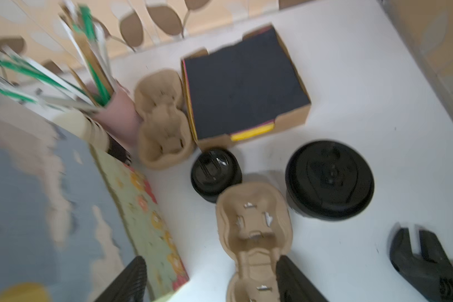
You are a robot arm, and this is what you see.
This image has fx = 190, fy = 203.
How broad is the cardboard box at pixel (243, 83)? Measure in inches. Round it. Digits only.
8
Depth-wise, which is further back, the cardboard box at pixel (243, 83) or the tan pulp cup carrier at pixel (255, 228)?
cardboard box
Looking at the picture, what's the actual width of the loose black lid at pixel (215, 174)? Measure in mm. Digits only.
88
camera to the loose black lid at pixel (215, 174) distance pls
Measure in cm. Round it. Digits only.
32
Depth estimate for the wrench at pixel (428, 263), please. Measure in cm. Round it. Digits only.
24
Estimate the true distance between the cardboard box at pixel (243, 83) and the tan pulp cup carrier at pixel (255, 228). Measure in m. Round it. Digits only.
0.25
